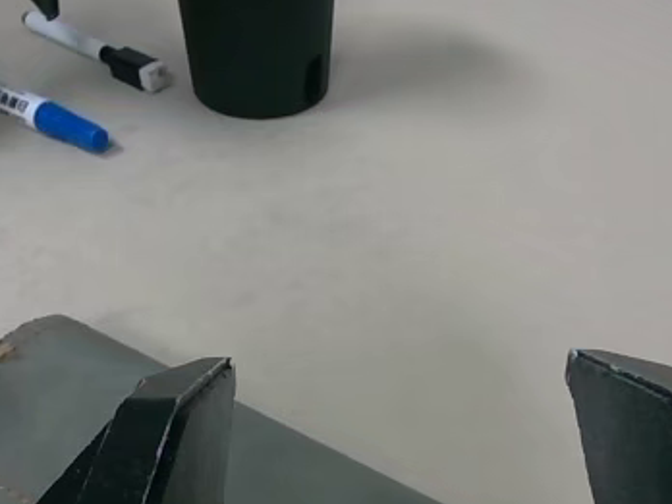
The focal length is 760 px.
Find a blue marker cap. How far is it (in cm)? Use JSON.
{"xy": [51, 118], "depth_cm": 28.1}
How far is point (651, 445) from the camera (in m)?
0.080
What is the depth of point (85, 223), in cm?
25.2
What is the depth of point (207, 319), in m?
0.218
